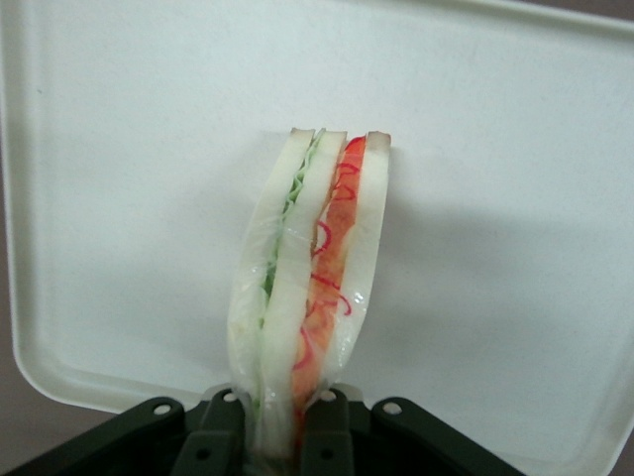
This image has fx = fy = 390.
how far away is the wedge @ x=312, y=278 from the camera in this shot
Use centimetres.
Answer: about 13.7 cm
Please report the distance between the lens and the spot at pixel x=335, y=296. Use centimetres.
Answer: about 13.5 cm
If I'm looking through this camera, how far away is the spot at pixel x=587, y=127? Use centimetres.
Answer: about 19.4 cm
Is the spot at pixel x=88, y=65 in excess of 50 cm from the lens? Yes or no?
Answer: no
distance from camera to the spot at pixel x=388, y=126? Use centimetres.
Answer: about 20.0 cm
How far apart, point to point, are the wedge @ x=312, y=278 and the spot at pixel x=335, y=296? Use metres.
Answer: about 0.010 m
